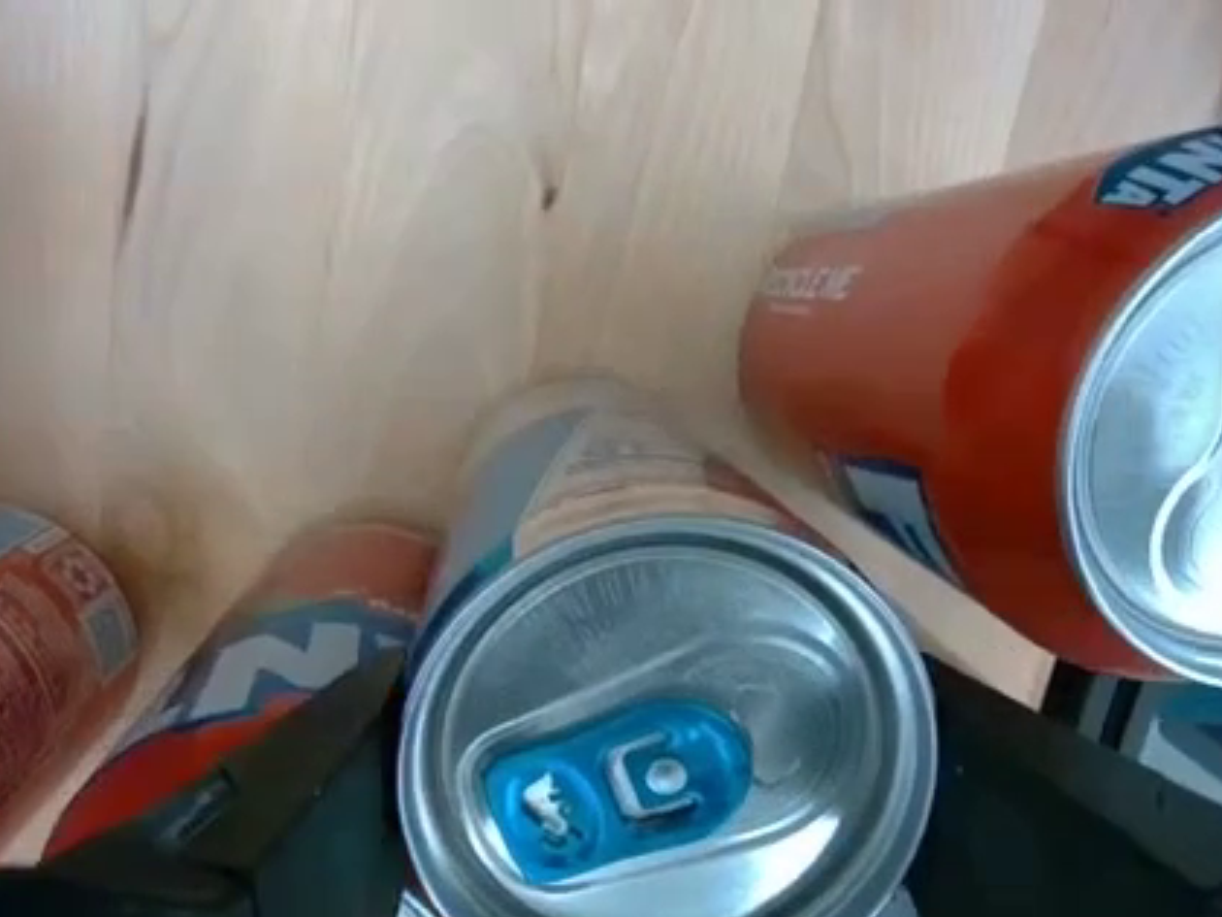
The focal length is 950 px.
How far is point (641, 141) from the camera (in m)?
0.20
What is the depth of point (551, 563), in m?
0.08
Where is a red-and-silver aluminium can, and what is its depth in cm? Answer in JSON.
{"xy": [1098, 359], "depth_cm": 9.2}
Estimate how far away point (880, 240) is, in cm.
14.6
